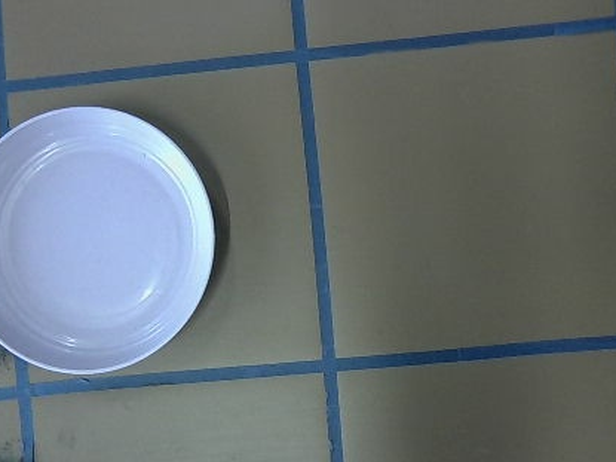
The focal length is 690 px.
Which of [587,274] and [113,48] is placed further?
[113,48]

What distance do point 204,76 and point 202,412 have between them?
10.12 inches

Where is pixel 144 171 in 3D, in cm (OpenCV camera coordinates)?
(-12.5, -4.5, 53.0)

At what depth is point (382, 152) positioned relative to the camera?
0.520 metres

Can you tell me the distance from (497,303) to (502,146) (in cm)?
11.8

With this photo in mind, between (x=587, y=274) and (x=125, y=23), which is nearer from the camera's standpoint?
(x=587, y=274)

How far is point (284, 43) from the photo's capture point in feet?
1.737

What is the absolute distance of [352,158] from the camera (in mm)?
521

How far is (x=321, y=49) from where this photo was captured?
0.527 meters

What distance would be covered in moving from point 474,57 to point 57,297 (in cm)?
36.7

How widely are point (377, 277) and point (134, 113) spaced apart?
0.742ft

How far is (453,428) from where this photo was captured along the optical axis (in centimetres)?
50.6

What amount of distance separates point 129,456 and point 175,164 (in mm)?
226

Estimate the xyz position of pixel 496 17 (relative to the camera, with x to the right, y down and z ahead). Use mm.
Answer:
(142, -161, 517)

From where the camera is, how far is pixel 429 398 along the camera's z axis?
508 mm

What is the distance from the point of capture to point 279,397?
518 millimetres

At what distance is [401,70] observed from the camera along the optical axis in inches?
20.51

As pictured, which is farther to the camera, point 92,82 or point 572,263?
point 92,82

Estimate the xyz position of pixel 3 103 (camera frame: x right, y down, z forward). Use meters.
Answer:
(-0.239, -0.100, 0.545)

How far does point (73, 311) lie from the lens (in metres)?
0.530

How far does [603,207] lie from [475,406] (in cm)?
17.5
